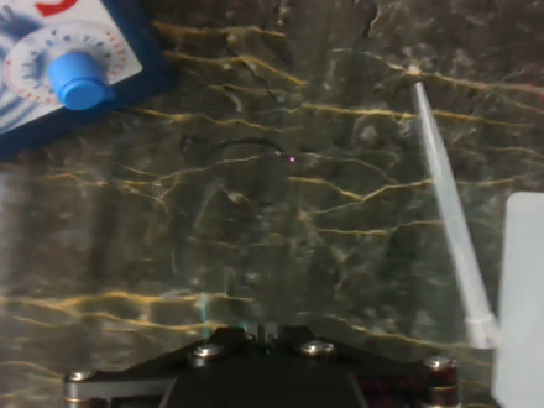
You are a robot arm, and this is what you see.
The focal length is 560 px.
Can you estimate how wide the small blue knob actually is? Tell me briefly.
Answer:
0.022 m
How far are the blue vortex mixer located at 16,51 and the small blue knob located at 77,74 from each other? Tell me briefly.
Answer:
Around 0.024 m, point to point.
